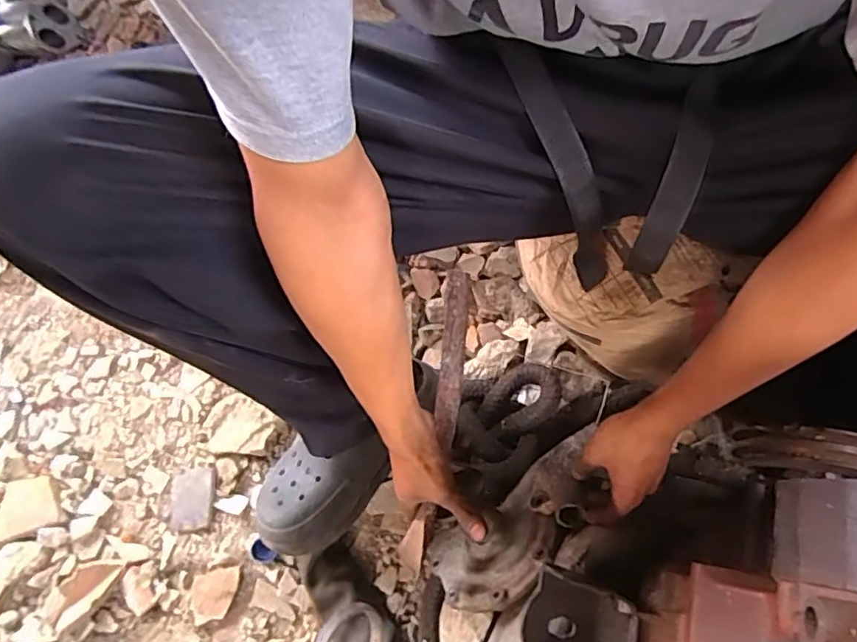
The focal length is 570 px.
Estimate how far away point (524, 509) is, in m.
0.578
